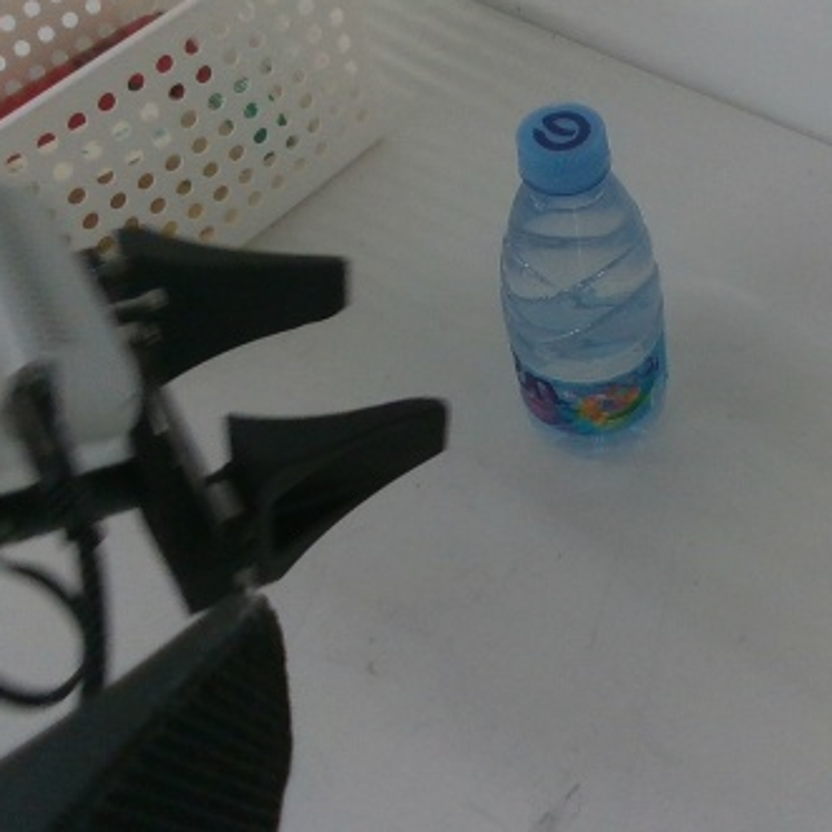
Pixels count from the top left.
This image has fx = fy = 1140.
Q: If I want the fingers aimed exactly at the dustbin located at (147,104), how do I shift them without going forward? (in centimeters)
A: 19.2 cm to the left and 1.1 cm up
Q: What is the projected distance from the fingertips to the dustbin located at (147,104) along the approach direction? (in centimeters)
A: roughly 40.5 cm
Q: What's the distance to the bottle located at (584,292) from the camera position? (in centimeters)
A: roughly 41.7 cm
